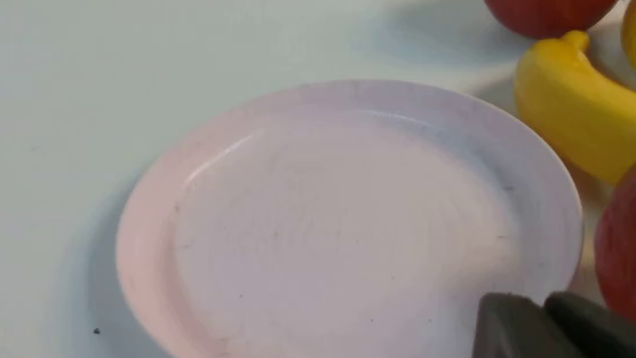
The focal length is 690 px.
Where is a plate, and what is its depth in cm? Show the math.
Pixel: (311, 249)
Opposite edges: (117, 245), (581, 245)
Span in pixels = 581 − 117 = 464 px
Real span ≈ 18.4 cm
Distance from the camera = focal length × real span ÷ span in pixels = 690 × 18.4 ÷ 464 = 27.4 cm
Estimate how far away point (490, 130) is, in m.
0.320
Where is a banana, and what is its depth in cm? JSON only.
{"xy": [579, 110], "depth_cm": 29.2}
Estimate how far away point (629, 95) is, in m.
0.286
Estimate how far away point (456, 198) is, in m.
0.306
